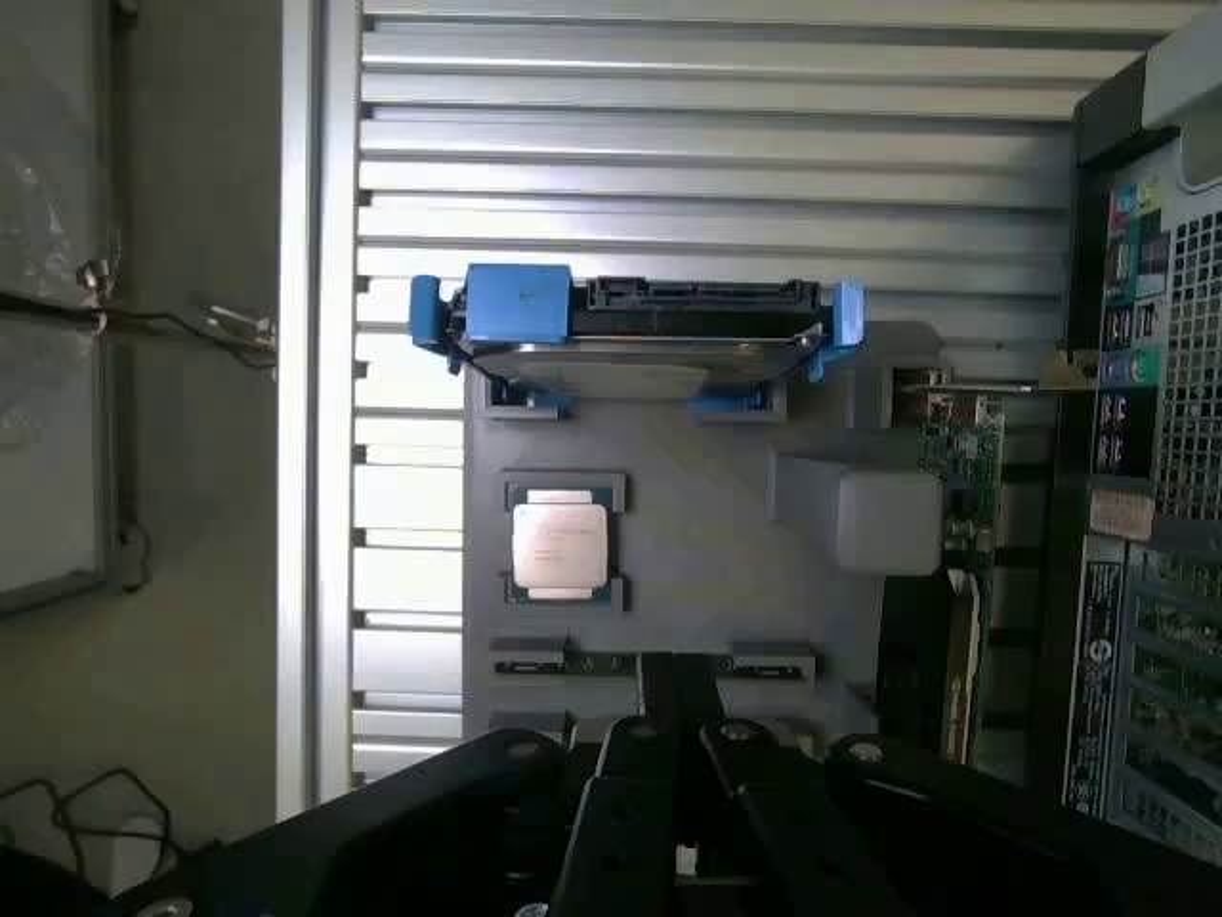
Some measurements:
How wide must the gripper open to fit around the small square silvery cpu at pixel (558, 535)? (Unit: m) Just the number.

0.042

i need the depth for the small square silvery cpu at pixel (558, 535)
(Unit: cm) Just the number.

33.4

